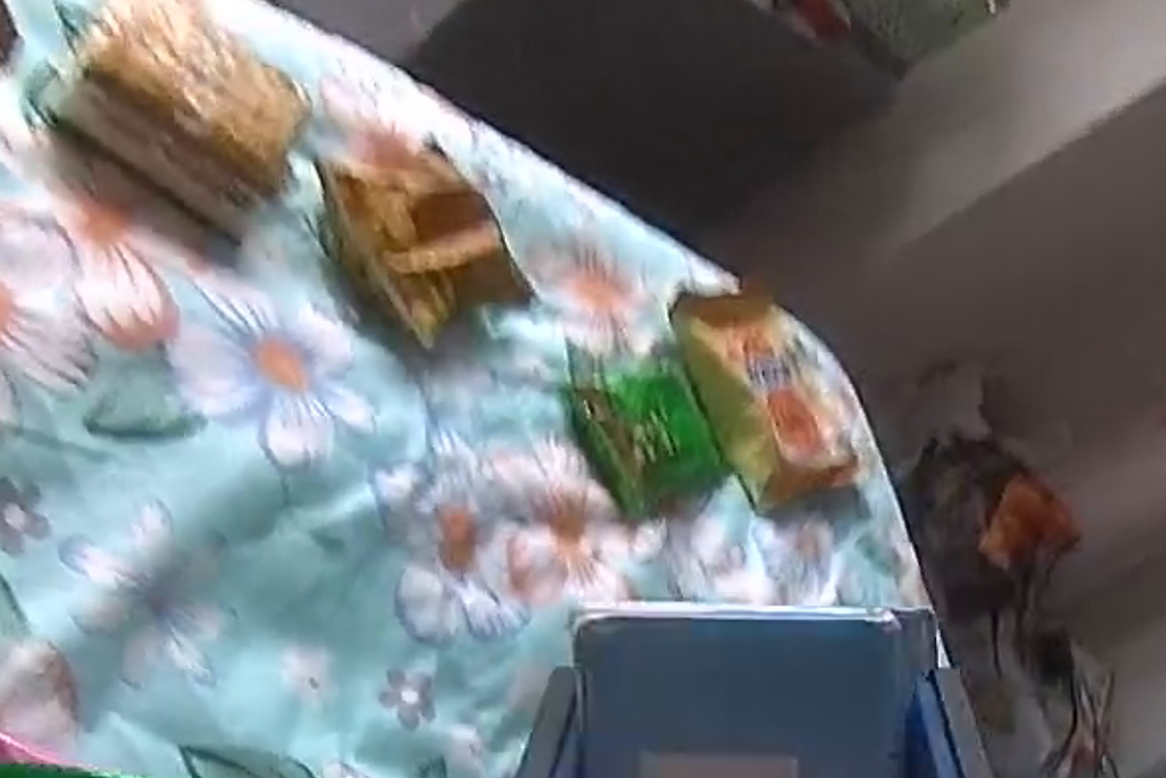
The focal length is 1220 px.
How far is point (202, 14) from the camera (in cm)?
33.1
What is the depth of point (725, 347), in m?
0.514
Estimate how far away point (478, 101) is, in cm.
113.1
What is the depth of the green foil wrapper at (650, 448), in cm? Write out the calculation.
True size ~ 5.4 cm
Edges: (615, 368), (675, 504)
Size in the image = sqrt((675 - 615)**2 + (504 - 368)**2) = 149 px
Depth = focal length * true size / size in the image = 1220 * 5.4 / 149 = 44.2 cm
